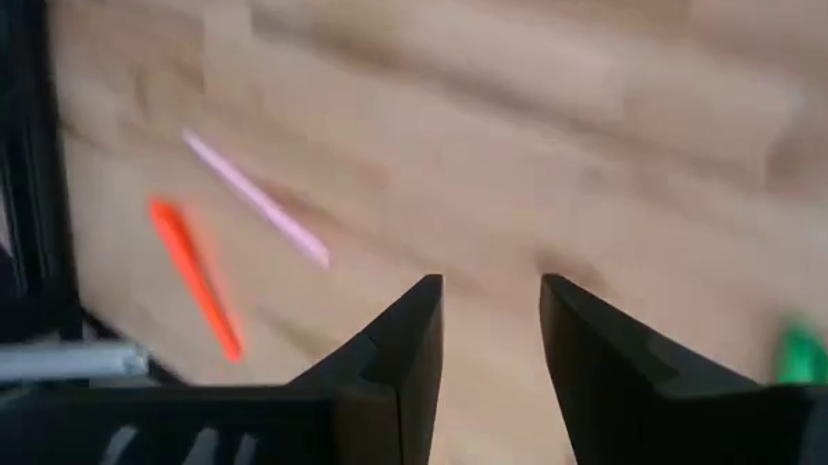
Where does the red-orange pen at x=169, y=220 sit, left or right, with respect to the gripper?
Left

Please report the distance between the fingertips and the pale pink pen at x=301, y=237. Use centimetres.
21.7 cm

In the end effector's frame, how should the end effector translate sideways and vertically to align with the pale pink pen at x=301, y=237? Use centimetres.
Left by 11.1 cm / down by 6.2 cm

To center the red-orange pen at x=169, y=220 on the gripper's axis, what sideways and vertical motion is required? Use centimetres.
Left by 22.8 cm / down by 6.8 cm

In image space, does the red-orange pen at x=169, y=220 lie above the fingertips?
Yes

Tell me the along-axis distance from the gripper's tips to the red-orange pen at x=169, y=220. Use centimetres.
22.2 cm

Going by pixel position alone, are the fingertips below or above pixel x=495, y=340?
Above

